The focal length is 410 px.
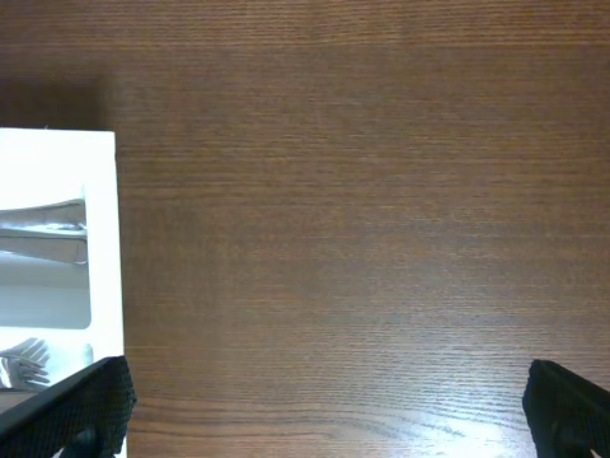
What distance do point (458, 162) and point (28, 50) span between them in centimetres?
29.5

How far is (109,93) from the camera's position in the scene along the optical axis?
0.916 feet

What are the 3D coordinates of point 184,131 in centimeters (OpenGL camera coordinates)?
(-8.0, 6.5, -28.0)

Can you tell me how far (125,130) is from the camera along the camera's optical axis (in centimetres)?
28.2

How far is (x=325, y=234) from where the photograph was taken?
0.932ft

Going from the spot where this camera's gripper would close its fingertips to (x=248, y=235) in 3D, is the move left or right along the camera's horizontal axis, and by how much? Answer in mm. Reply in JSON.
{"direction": "left", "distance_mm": 43}

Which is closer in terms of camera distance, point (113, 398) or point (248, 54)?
point (113, 398)

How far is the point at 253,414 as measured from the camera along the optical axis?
30.1 centimetres

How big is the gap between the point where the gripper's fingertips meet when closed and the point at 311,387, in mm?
217

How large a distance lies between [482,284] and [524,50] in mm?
160

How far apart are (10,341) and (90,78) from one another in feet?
0.63

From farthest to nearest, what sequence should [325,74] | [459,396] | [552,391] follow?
[459,396]
[325,74]
[552,391]

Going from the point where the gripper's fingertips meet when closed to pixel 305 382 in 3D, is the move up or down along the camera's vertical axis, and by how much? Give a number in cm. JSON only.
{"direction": "down", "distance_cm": 7.6}

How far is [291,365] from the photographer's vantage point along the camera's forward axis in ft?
0.97

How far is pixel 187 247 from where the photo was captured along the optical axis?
0.29 m

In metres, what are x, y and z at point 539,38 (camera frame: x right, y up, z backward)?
(0.156, 0.126, -0.264)

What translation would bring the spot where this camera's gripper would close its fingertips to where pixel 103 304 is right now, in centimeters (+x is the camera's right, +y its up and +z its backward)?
(-12.0, -0.9, -14.8)

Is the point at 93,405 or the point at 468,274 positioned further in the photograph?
the point at 468,274

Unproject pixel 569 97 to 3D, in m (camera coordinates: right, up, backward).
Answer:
(0.179, 0.089, -0.267)

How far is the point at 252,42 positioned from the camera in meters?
0.27

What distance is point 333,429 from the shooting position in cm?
30.0

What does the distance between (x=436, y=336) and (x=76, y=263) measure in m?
0.26

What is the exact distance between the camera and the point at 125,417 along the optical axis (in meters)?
0.10

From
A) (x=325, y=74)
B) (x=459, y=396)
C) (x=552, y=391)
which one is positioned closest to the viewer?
(x=552, y=391)

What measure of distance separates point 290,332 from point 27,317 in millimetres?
183

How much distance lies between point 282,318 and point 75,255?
148 mm
